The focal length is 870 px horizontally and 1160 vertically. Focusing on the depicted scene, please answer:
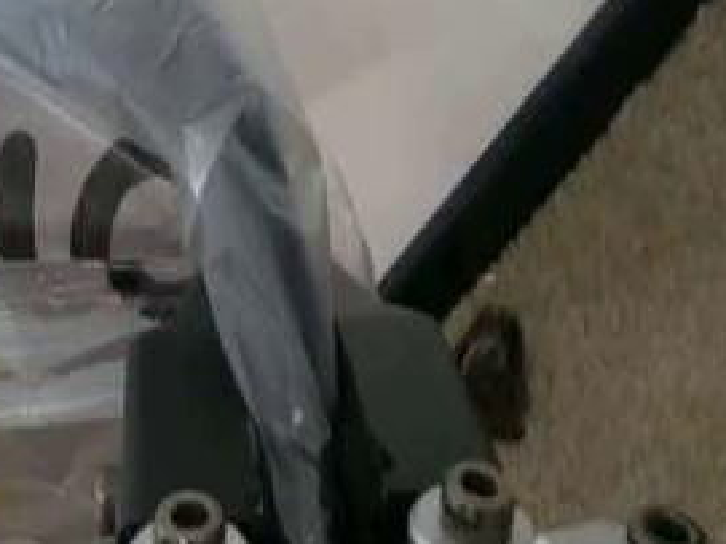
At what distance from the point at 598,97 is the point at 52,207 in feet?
1.40

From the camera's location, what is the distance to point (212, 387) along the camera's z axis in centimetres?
10.3

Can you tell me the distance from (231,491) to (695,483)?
0.38 metres

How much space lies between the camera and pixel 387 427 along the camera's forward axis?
0.329 feet

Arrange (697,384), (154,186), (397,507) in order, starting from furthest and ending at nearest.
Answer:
(697,384)
(154,186)
(397,507)

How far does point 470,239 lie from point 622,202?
7.9cm

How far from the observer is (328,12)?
416 millimetres

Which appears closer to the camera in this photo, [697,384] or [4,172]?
[4,172]

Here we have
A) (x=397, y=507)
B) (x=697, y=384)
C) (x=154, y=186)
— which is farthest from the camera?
(x=697, y=384)

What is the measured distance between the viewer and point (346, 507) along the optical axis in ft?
0.34

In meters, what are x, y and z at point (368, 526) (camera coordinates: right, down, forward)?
(0.000, 0.021, 0.096)

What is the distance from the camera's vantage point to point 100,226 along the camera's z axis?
12.2 cm

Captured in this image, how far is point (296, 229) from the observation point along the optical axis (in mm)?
109

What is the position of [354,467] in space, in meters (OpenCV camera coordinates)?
(-0.001, 0.017, 0.101)

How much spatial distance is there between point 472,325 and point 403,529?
43.8cm

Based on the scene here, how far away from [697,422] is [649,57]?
15.2 centimetres

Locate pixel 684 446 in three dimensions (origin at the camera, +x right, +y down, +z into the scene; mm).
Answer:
(144, 61, 443)

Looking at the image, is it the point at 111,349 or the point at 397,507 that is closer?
the point at 397,507

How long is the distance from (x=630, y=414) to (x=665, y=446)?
2.0cm

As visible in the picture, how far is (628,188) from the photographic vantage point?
1.645 ft

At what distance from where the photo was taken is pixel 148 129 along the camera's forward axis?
4.52 inches

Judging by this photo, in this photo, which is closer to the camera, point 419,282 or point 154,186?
point 154,186

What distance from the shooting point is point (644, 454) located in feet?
1.48
